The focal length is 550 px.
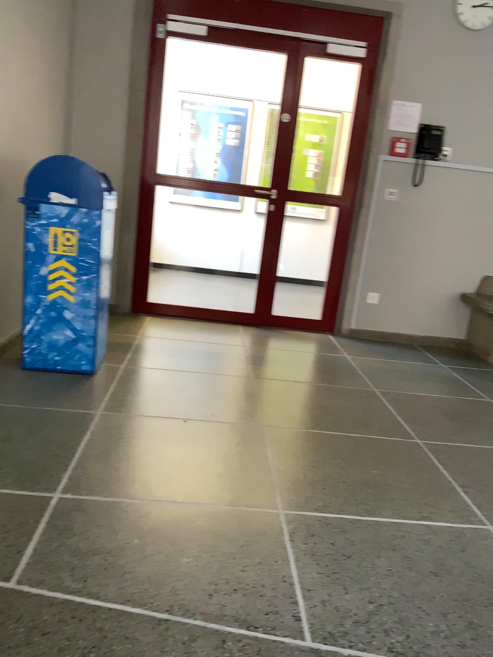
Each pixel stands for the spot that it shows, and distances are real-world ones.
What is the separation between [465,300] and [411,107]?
155cm

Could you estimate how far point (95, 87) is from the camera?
395 cm

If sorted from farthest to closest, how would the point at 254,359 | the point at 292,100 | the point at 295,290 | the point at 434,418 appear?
the point at 295,290 > the point at 292,100 > the point at 254,359 > the point at 434,418

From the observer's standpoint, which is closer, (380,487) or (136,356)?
(380,487)

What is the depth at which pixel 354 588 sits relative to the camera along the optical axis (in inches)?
58.1

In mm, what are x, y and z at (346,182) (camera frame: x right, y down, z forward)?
(783, -1077, 4246)

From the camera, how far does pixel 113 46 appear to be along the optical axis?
3.90m

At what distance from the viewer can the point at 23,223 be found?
9.57ft

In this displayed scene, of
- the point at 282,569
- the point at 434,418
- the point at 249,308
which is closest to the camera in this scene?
the point at 282,569

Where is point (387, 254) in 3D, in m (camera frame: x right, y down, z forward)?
(1.13, -0.53, 4.36)

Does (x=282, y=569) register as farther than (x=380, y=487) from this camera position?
No

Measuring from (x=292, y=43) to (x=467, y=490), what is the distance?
10.9 feet

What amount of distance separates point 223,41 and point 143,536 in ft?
11.7

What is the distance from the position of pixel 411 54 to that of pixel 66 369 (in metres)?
3.31

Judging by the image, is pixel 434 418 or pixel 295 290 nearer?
pixel 434 418

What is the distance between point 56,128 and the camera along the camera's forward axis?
3533 mm

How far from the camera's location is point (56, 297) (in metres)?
2.75

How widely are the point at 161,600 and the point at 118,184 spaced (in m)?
3.31

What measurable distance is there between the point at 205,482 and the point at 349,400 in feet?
4.05

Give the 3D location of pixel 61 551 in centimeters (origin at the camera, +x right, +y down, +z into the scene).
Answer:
(-49, 62, 148)

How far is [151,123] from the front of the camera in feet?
13.4

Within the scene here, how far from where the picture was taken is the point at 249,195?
4.22 metres

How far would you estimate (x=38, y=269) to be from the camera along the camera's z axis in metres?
2.72
